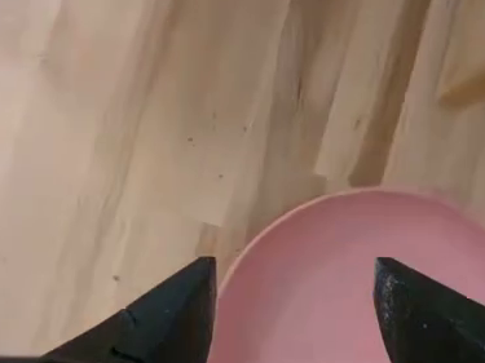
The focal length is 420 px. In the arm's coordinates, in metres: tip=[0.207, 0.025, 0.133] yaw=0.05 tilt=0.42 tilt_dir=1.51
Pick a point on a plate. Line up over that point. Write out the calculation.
Plate: pixel (365, 226)
Spot straight below the gripper: (268, 252)
Offset right in the image: about 0.062 m
Offset up in the image: about 0.016 m
Image right, in the arm's axes = (cos(yaw), sin(yaw)) = (cos(0.05), sin(0.05)) = (0.999, 0.050)
Image up, in the arm's axes = (-sin(yaw), cos(yaw)) = (-0.050, 0.999)
Move = offset right * image right + offset up * image up = 0.062 * (0.999, 0.050) + 0.016 * (-0.050, 0.999) = (0.061, 0.019) m
Goal = tip + move = (0.207, 0.025) + (0.061, 0.019) = (0.268, 0.044) m
Length of the move = sqrt(0.061^2 + 0.019^2) = 0.064 m
Lined up already (within 0.02 m)? 0.064 >= 0.02, so no
